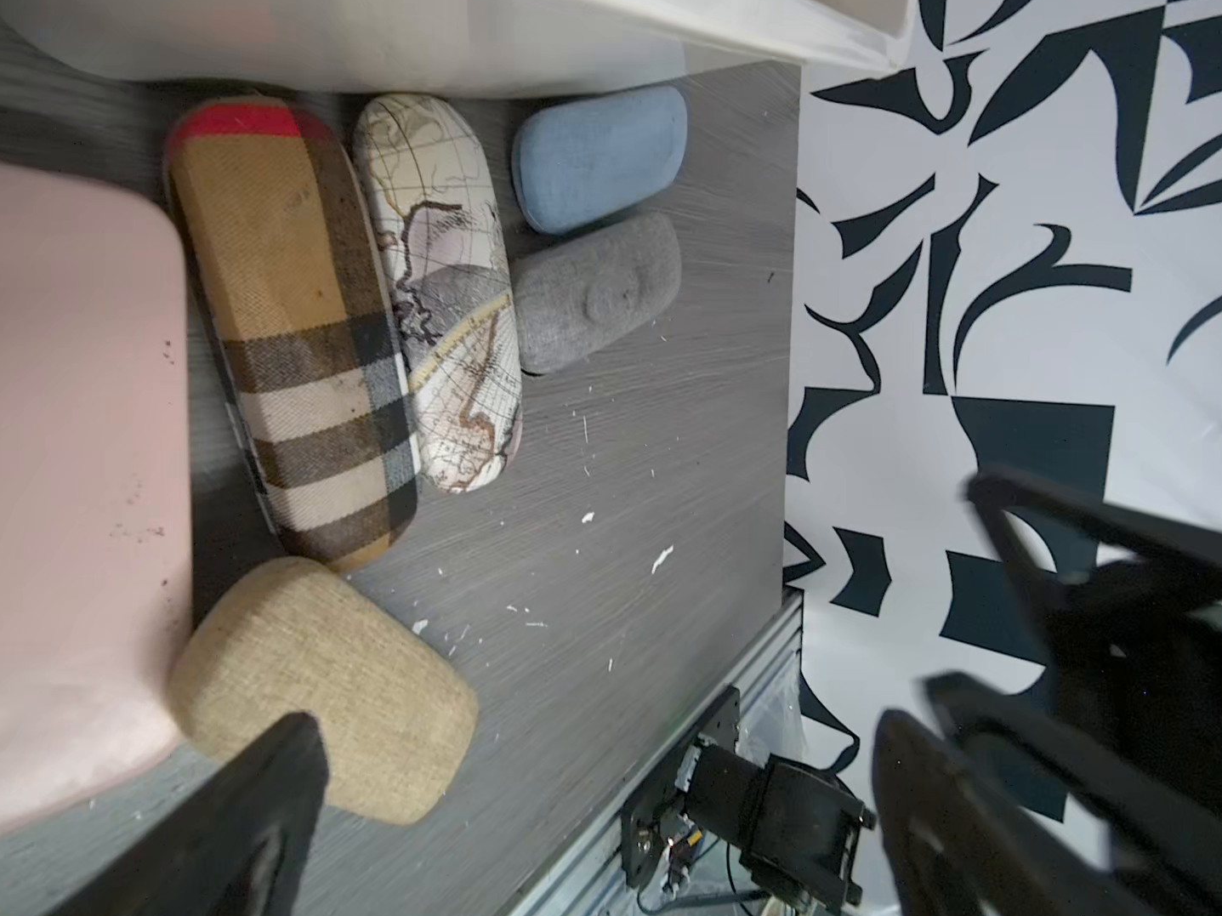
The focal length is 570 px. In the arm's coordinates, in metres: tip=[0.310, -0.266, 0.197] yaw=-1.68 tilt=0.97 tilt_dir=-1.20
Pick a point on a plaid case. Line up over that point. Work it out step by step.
Plaid case: at (270, 204)
Spot straight below the gripper: (239, 577)
Error right in the picture ≈ 0.012 m
Error up in the picture ≈ 0.107 m
Picture right, in the arm's axes = (cos(yaw), sin(yaw)) = (cos(-1.68), sin(-1.68)) = (-0.109, -0.994)
Picture up, in the arm's axes = (-sin(yaw), cos(yaw)) = (0.994, -0.109)
Move = error right * picture right + error up * picture up = 0.012 * (-0.109, -0.994) + 0.107 * (0.994, -0.109) = (0.105, -0.024) m
Target = tip + move = (0.310, -0.266) + (0.105, -0.024) = (0.415, -0.290) m
Distance to move = sqrt(0.105^2 + (-0.024)^2) = 0.108 m
Lined up before the move (within 0.02 m)? 0.108 >= 0.02, so no
